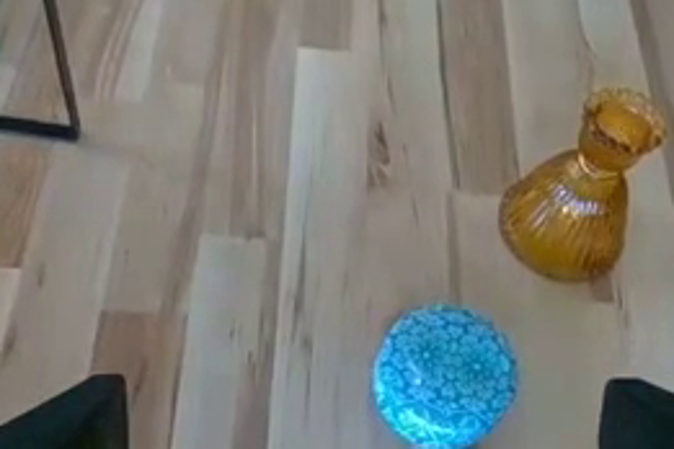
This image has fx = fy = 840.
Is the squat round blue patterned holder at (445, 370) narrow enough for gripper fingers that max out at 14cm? Yep
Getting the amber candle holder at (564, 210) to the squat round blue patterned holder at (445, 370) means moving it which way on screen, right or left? Left
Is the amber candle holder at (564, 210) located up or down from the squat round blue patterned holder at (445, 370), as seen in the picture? Up
